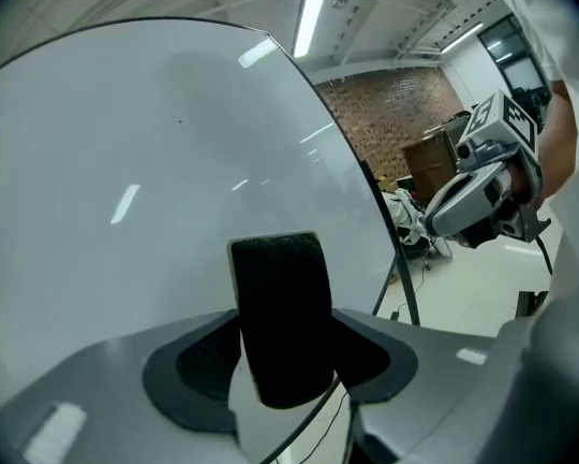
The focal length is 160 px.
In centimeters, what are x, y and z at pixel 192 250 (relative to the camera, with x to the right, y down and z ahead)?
(-10.1, 2.0, 15.2)

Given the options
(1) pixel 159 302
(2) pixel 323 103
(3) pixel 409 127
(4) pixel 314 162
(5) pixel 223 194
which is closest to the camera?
(1) pixel 159 302

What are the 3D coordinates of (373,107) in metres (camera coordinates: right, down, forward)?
(1.597, -2.338, 2.422)

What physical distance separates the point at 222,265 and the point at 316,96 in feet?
1.733

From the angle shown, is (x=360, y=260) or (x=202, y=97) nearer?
(x=202, y=97)

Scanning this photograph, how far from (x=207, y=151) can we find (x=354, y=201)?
0.325 meters

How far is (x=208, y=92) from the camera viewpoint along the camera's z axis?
0.633 ft

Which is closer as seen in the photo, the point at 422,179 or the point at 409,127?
the point at 422,179

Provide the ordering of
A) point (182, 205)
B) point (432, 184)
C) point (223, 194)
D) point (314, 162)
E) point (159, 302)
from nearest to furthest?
point (159, 302) → point (182, 205) → point (223, 194) → point (314, 162) → point (432, 184)

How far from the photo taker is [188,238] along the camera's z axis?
15.2 cm

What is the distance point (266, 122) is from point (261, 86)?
113mm

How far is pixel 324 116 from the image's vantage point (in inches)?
15.35

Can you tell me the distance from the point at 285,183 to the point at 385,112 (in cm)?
366.1

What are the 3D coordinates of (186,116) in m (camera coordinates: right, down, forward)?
(-0.139, -0.157, 0.168)

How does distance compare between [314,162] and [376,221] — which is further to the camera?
[376,221]

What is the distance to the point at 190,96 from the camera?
0.571 ft

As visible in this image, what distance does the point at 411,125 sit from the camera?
8.331 feet

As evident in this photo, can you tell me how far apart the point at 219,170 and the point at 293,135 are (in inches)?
6.92

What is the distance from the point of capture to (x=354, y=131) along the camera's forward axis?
242.4 cm

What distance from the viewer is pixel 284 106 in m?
0.293

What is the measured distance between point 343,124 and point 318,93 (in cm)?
256.4

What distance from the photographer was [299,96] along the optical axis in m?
0.342

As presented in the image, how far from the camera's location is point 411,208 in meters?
1.202
